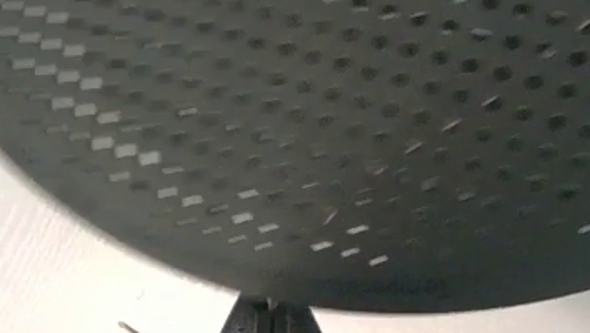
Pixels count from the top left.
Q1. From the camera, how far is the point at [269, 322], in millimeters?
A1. about 120 mm

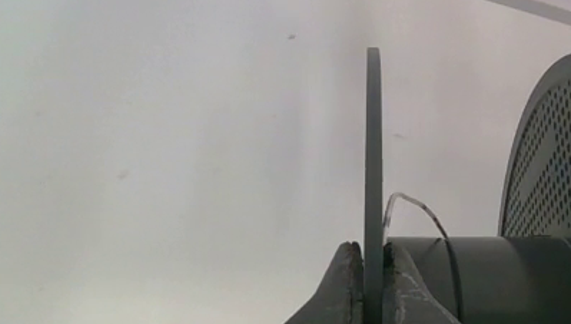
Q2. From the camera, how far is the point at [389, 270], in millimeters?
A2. about 121 mm

